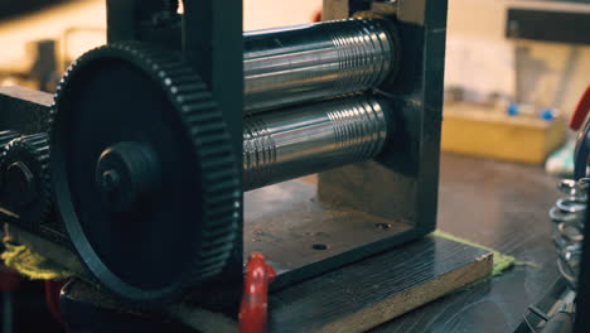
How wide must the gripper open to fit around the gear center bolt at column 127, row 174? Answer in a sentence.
My estimate is 1.4 inches.
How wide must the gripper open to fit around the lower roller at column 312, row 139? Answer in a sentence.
My estimate is 1.6 inches.
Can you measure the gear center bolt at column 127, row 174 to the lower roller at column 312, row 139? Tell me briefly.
Close to 6.1 inches.
